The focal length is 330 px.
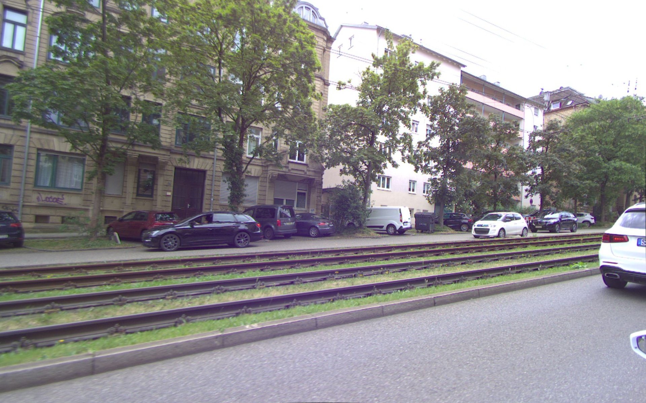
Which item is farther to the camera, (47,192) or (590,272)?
(47,192)

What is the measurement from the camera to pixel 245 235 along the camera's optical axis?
13.3 meters

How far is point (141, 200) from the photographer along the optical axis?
19878mm

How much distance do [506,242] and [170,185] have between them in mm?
18686

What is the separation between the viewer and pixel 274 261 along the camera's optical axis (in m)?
8.02

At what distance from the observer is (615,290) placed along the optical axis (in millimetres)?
5867

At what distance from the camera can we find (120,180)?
1941 cm

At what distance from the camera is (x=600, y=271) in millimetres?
5387

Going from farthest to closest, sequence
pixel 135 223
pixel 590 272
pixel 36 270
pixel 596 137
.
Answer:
pixel 596 137 > pixel 135 223 > pixel 36 270 > pixel 590 272

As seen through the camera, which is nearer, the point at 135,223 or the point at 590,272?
the point at 590,272

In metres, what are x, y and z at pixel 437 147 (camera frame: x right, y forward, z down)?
(9.08, 26.86, -4.44)

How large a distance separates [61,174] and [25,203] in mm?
2148

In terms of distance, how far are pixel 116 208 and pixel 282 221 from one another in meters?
10.0

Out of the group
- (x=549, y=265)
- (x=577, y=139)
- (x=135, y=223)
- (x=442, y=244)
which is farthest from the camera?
(x=577, y=139)

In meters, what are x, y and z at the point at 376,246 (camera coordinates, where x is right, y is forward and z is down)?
(1.81, 11.69, 1.44)

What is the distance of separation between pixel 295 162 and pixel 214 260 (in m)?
16.1

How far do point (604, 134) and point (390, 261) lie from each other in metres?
39.4

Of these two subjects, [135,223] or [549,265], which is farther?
[135,223]

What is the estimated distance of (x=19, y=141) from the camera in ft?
56.0

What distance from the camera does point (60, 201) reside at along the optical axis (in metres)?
17.9

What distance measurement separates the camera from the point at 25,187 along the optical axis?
17155 millimetres

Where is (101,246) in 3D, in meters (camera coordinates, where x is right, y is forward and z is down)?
(-8.90, 13.18, 1.62)

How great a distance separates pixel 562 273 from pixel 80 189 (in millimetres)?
21933
